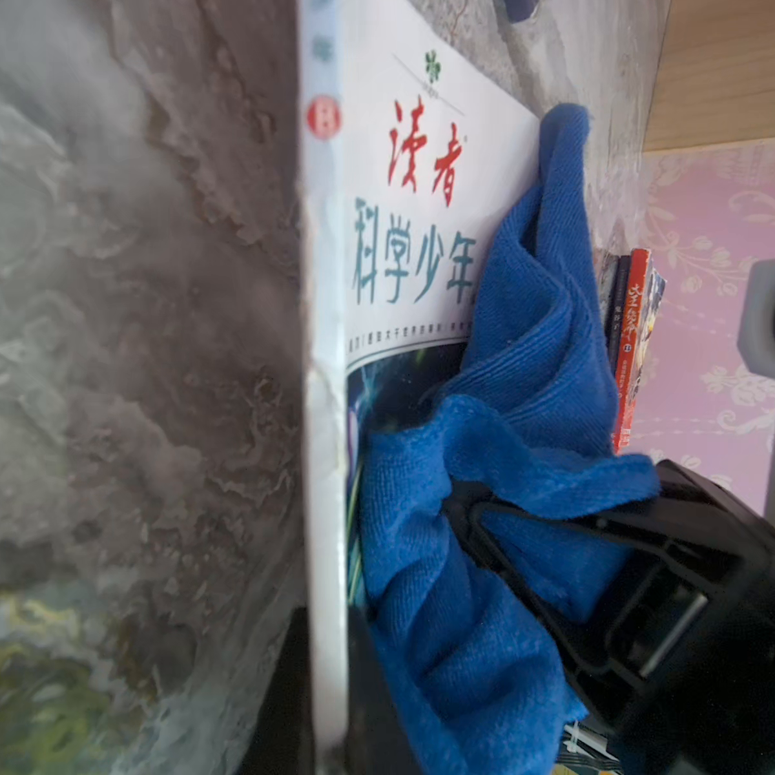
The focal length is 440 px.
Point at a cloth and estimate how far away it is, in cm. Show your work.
Position in the image: (518, 429)
Edge pixels: (431, 416), (657, 490)
Span in pixels = √((657 − 431)² + (490 − 416)²) = 238 px
Real span ≈ 7.1 cm
Depth = focal length × real span / span in pixels = 440 × 7.1 / 238 = 13.1 cm
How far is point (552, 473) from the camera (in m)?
0.125
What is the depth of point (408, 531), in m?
0.120
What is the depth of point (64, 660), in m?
0.075
